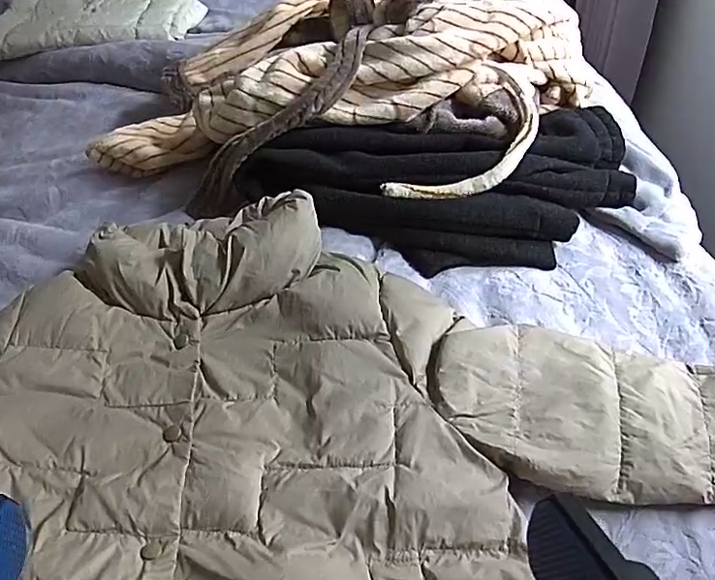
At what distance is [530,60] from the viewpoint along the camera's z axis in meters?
0.527

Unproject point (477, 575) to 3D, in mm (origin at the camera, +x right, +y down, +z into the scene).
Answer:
(65, 145, 277)

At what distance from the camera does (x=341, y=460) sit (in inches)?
12.54

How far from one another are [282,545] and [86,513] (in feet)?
0.348

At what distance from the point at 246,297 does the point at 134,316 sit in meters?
0.077

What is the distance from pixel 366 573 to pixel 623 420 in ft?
0.628

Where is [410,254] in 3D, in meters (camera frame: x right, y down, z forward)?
(0.041, -0.028, 0.465)

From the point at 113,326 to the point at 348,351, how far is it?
154 millimetres

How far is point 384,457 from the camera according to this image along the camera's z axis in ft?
1.055

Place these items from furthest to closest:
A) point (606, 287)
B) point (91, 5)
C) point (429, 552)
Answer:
point (91, 5) → point (606, 287) → point (429, 552)

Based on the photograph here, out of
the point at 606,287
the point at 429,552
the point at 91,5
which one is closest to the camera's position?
the point at 429,552

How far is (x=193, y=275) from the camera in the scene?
0.390 m

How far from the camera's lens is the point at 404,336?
37.8 centimetres

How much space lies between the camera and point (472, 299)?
44.1 cm

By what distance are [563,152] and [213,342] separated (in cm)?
34.4

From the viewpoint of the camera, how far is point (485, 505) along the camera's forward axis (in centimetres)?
30.7

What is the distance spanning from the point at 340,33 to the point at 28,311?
1.288 ft

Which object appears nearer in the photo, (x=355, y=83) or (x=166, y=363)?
(x=166, y=363)

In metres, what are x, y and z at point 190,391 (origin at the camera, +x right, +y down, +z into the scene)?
(-0.099, 0.060, 0.342)

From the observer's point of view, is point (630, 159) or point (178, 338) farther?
point (630, 159)

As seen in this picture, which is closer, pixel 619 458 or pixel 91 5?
pixel 619 458

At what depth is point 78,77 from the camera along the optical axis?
0.680 metres

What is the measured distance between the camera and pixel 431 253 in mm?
465
